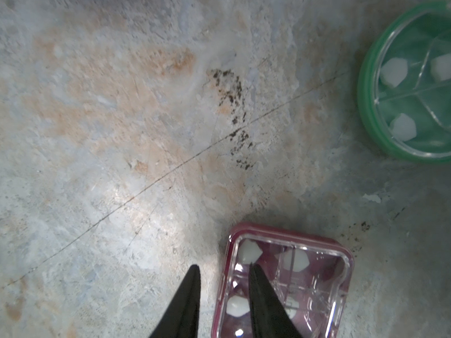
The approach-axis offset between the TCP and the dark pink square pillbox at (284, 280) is 0.3 inches.
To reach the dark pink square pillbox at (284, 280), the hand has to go right.
